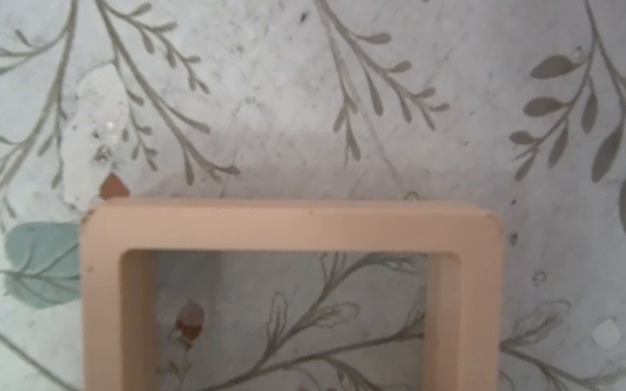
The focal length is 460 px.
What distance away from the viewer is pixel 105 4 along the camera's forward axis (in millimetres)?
90

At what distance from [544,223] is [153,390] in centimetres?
8.6

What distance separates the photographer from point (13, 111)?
90mm

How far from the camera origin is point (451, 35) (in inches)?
3.68

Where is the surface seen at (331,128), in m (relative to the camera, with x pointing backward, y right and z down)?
(-0.093, 0.003, -0.013)

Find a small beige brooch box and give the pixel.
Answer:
(292, 227)

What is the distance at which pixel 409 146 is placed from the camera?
94 mm

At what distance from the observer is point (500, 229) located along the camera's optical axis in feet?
0.238

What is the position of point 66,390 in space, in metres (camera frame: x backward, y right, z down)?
(-0.092, -0.051, 0.038)

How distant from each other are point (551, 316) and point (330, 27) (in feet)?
0.236

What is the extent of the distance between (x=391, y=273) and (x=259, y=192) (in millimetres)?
31

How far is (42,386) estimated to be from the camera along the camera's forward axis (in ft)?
0.302

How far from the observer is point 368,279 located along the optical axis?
0.310 feet

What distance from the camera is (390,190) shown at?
94mm

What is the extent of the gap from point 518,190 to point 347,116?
38mm
